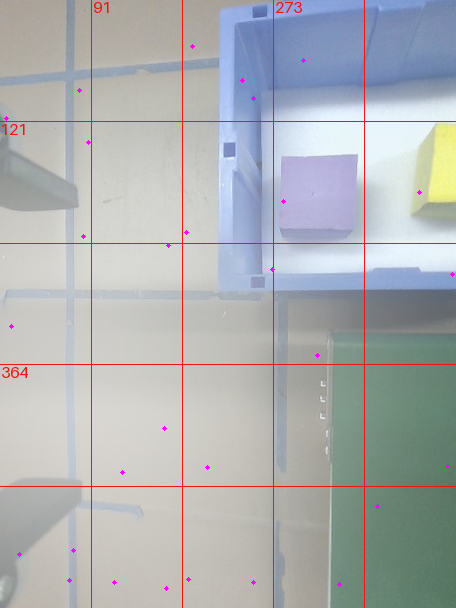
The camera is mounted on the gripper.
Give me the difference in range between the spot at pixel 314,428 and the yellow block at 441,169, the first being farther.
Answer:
about 11.6 centimeters
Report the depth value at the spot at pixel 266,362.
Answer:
about 45.6 centimeters
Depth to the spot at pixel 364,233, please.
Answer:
about 40.3 centimeters
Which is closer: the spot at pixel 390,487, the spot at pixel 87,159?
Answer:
the spot at pixel 390,487
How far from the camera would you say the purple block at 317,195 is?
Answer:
about 35.0 centimeters
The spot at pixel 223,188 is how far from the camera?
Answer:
about 31.9 centimeters
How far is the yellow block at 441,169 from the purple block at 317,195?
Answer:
about 9.3 centimeters
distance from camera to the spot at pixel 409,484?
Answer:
about 36.5 centimeters
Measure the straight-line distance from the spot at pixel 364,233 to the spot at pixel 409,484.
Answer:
about 22.0 centimeters
